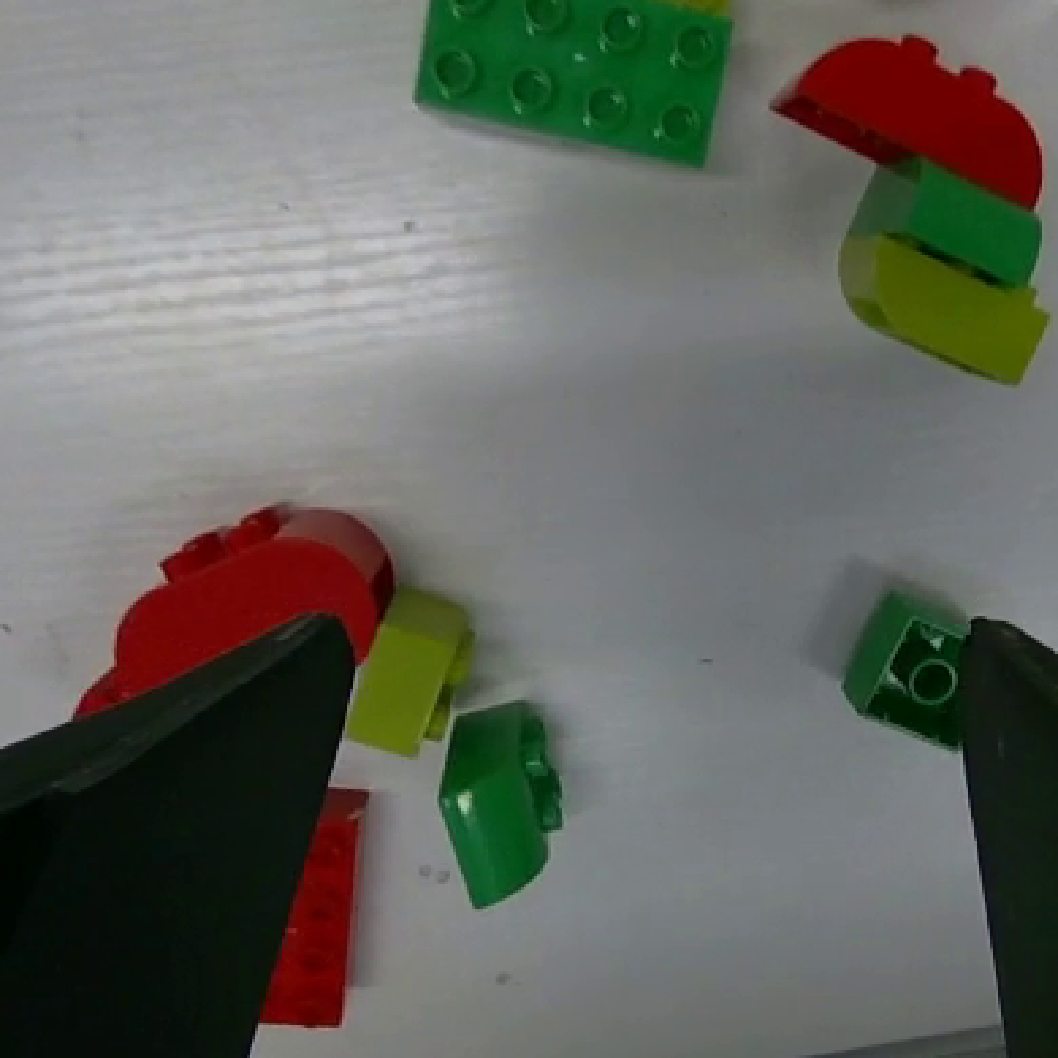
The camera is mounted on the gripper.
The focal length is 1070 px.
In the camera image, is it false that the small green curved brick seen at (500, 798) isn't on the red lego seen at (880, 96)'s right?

No.

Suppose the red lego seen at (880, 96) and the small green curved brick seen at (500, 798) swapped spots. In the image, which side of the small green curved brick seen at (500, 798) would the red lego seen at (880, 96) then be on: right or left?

Left.

